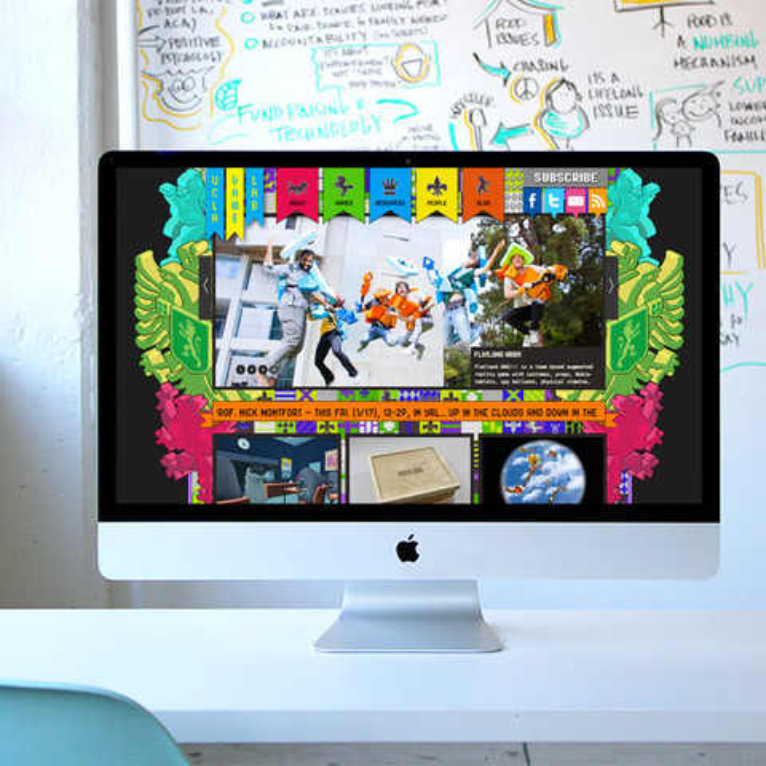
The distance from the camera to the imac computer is 1.4 m.
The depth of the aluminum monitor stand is 1.4 m.
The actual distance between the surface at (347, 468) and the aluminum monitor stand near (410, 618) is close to 0.2 m.
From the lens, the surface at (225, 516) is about 1.4 m away.
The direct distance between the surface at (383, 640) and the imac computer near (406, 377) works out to 0.3 m.
